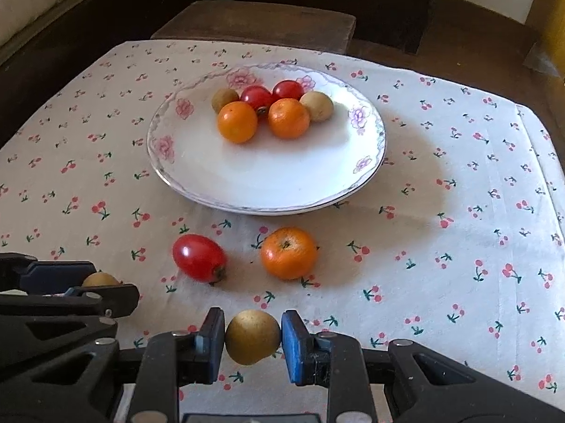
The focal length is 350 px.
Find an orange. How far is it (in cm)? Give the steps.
Location: (289, 253)
Endpoints: (263, 241), (314, 266)
Size in the image = √((314 - 263)² + (266 - 241)²) = 57 px
Physical size ≈ 3.5 cm
Depth = focal length · physical size / size in the image = 350 · 3.5 / 57 = 21.5 cm
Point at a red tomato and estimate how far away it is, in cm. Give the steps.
Location: (199, 258)
Endpoints: (173, 244), (225, 271)
Size in the image = √((225 - 173)² + (271 - 244)²) = 59 px
Physical size ≈ 3.8 cm
Depth = focal length · physical size / size in the image = 350 · 3.8 / 59 = 22.5 cm
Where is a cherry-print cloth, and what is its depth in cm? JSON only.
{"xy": [482, 201], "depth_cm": 24.5}
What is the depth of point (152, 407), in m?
0.061
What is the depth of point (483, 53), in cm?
86.6
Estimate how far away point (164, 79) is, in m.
0.367
